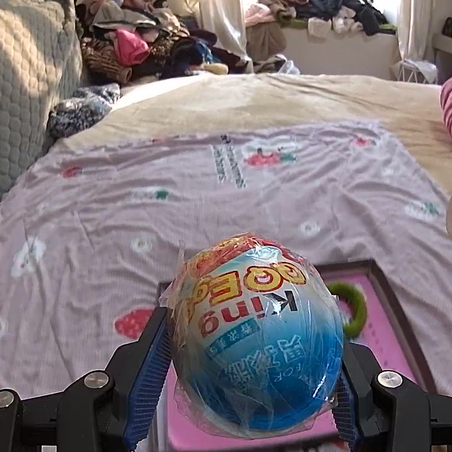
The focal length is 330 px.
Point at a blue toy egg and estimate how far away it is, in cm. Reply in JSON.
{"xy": [259, 322], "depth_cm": 7.8}
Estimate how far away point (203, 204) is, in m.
0.597
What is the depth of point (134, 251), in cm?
50.6
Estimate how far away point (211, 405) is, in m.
0.076
